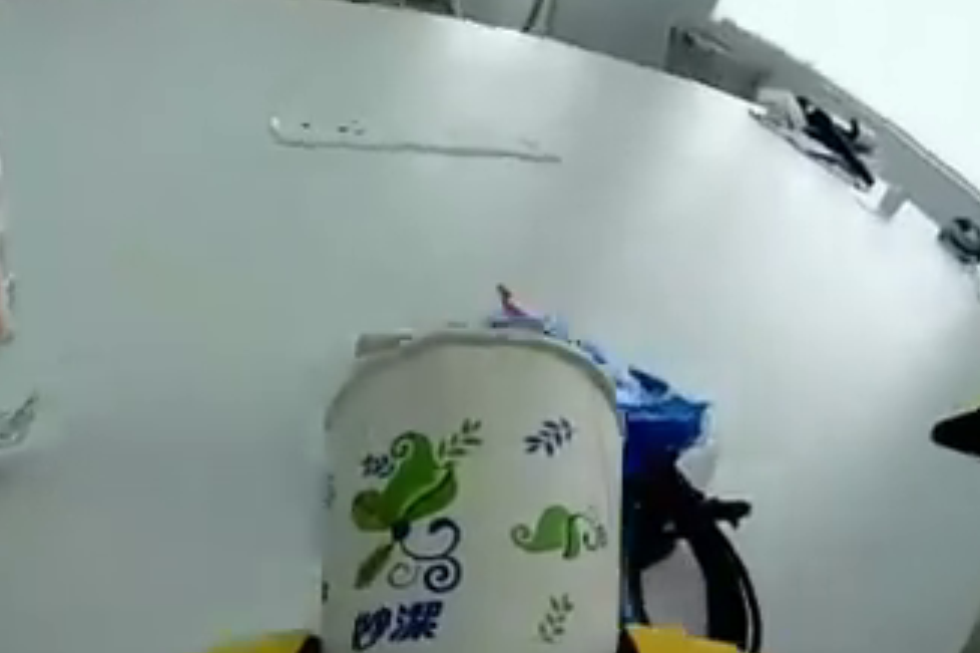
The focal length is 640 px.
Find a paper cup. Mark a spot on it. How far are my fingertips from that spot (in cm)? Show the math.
Where the fingertips would meet: at (455, 605), depth ≈ 12.4 cm
Paper cup: at (470, 561), depth ≈ 9.6 cm
Forward = object depth - fingertip depth = 9.6 - 12.4 = -2.8 cm
Right of the fingertips ≈ 0.3 cm
Down from the fingertips ≈ -1.9 cm
Straight-line distance = sqrt(forward^2 + right^2 + down^2) = sqrt((-2.8)^2 + 0.3^2 + (-1.9)^2) = 3.4 cm
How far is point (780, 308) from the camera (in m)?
0.538
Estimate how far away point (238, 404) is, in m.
0.272
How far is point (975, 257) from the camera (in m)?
1.235
